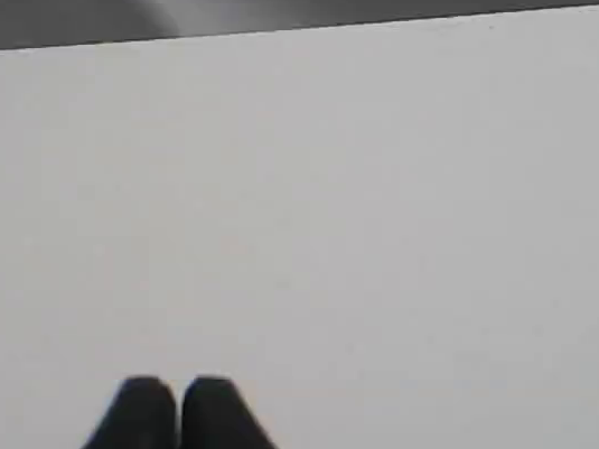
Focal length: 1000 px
distance camera to point (x=408, y=335): 17 inches.
point (x=383, y=224) depth value: 20 inches.
camera depth of point (x=184, y=258): 19 inches.
point (x=232, y=139) depth estimate: 23 inches.
